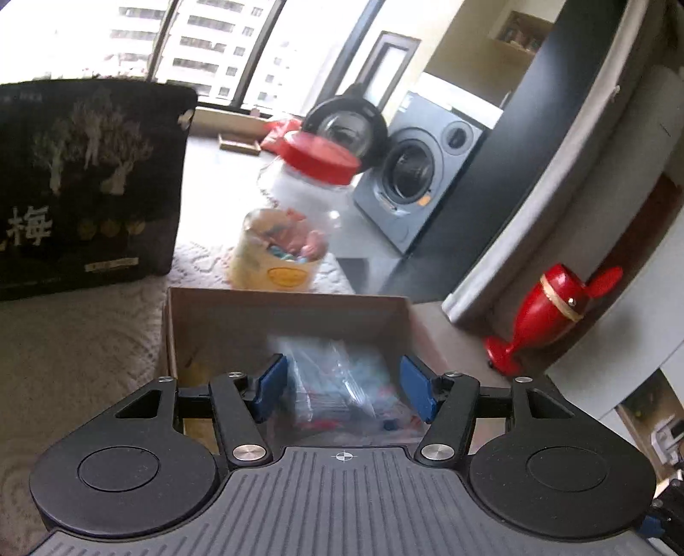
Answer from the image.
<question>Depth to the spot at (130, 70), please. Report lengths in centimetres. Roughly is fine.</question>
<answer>approximately 134 centimetres</answer>
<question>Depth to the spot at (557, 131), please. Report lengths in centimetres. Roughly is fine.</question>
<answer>approximately 101 centimetres</answer>
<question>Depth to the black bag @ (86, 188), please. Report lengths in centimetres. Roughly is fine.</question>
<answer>approximately 16 centimetres</answer>
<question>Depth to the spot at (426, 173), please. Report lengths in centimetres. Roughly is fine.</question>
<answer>approximately 158 centimetres</answer>
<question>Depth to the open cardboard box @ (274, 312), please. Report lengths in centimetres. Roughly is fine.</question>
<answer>approximately 22 centimetres</answer>
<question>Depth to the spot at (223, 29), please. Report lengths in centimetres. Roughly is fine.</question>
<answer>approximately 153 centimetres</answer>
